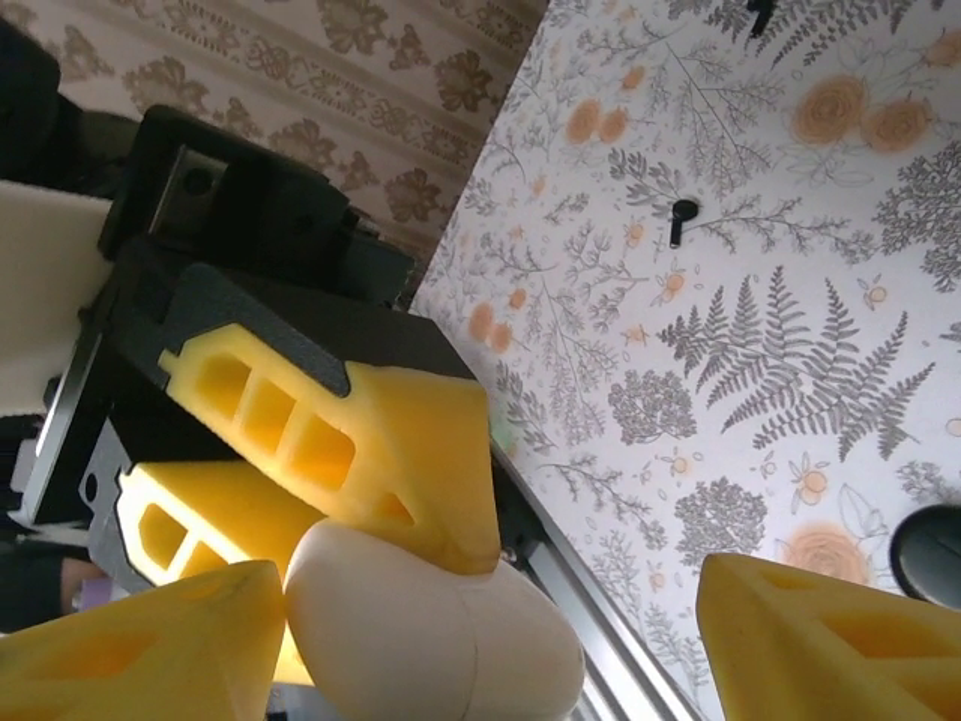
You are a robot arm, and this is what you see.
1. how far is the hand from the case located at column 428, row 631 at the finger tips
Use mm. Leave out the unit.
18
